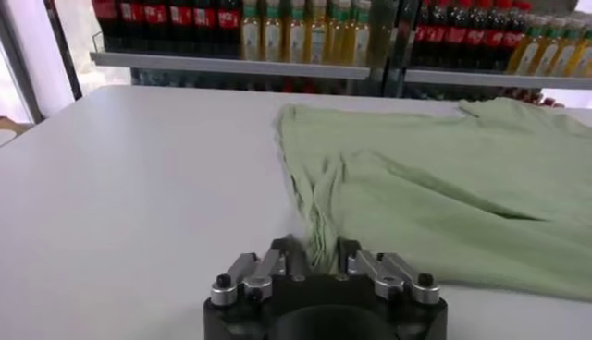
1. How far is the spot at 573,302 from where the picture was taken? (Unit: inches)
10.2 in
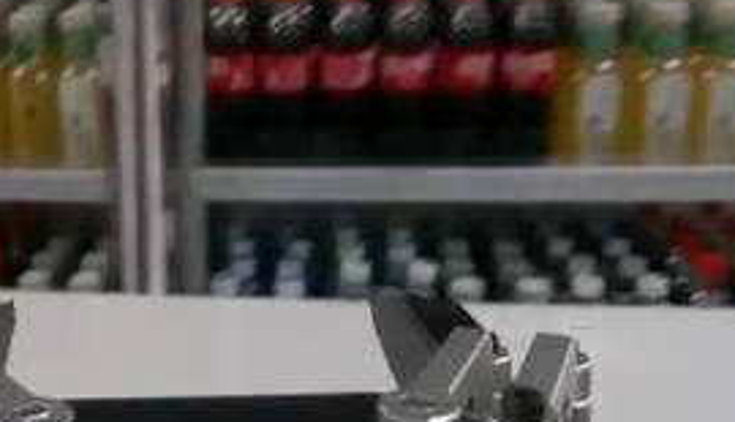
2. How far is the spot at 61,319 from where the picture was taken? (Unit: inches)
21.7 in
